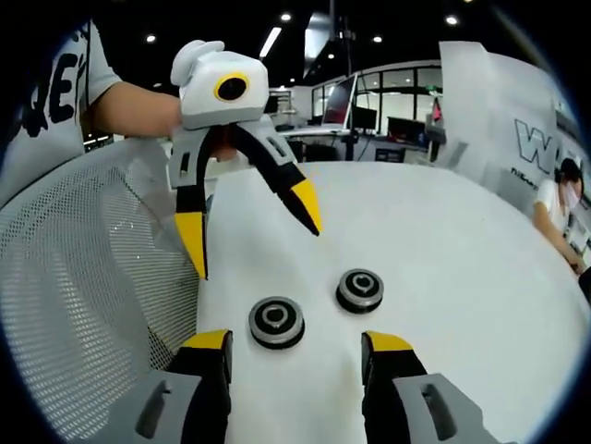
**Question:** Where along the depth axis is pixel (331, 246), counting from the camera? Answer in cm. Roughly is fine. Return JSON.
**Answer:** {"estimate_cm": 24}

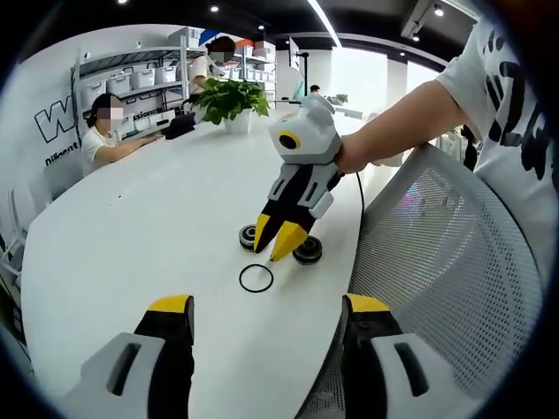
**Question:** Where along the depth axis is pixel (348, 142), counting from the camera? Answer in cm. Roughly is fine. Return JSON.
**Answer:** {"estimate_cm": 24}

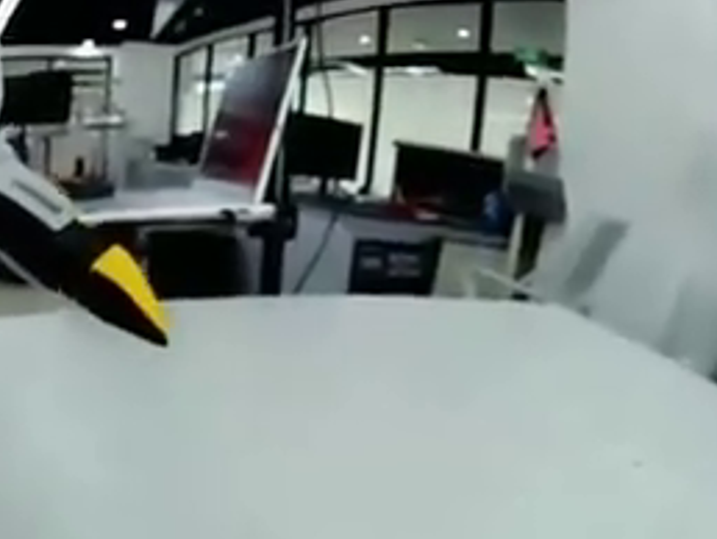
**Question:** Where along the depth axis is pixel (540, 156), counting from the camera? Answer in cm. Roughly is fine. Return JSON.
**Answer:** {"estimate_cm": 245}

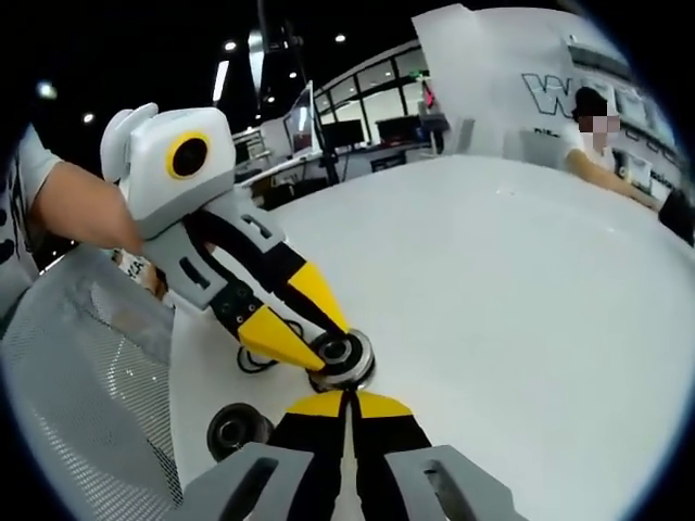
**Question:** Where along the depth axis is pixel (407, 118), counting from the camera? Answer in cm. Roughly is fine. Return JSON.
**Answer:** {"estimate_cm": 218}

